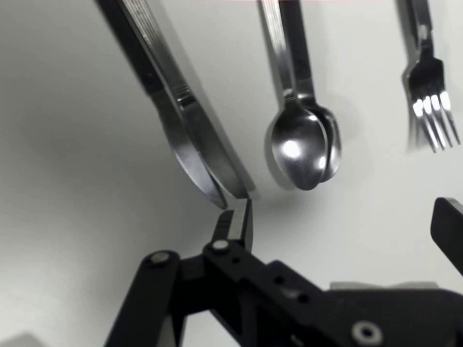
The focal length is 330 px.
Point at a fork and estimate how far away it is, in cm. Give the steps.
Location: (424, 78)
Opposite edges: (405, 79), (443, 71)
Span in pixels = sqrt((443 - 405)**2 + (79 - 71)**2) = 39 px
True span ~ 2.7 cm
Depth = focal length * true span / span in pixels = 330 * 2.7 / 39 = 22.8 cm
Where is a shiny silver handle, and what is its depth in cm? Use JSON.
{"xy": [283, 68], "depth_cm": 23.4}
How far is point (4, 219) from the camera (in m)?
0.28
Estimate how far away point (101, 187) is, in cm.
26.8
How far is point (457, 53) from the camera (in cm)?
23.9
